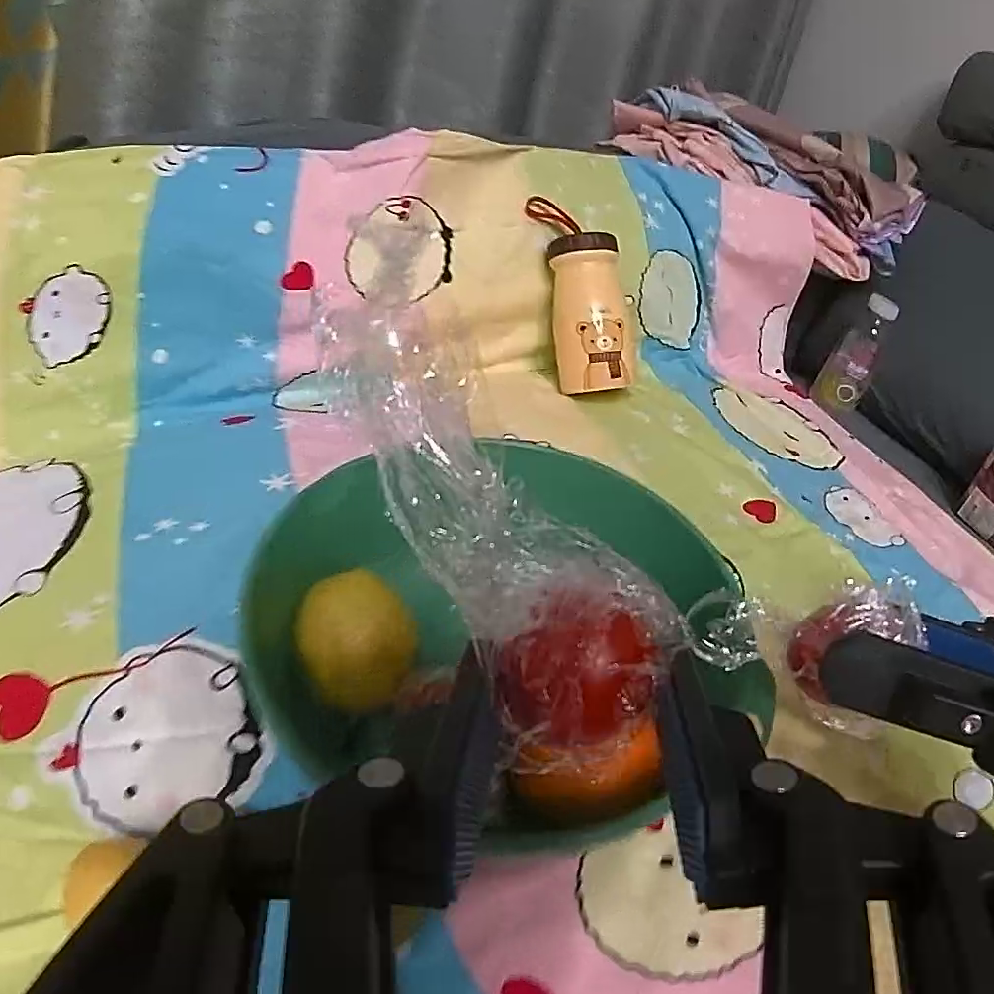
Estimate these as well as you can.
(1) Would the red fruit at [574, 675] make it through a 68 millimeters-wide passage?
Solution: Yes
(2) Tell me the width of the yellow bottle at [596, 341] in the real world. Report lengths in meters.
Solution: 0.063
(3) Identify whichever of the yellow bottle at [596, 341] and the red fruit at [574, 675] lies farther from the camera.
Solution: yellow bottle
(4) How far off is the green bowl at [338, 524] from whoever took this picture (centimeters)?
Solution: 26.6
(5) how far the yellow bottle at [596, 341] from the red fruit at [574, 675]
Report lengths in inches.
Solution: 16.6
